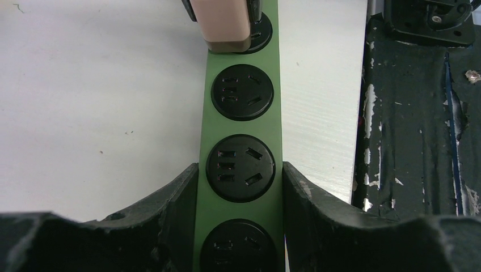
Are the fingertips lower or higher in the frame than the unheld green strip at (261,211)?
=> The fingertips are higher in the frame.
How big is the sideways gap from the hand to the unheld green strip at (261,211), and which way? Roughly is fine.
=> Maybe 1cm right.
